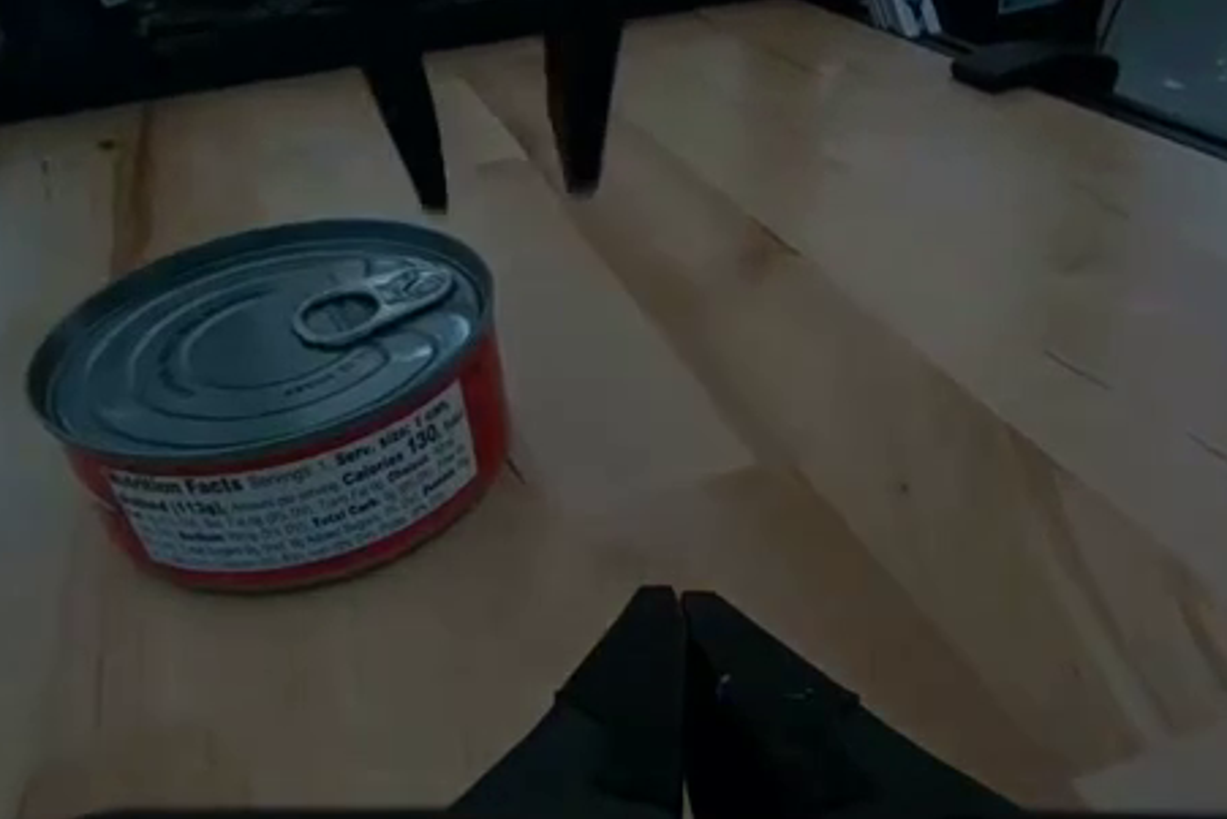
The estimated width of the edge-standing tin at (265,390) is 74 mm.
From the look of it, the edge-standing tin at (265,390) is 151 mm from the camera.
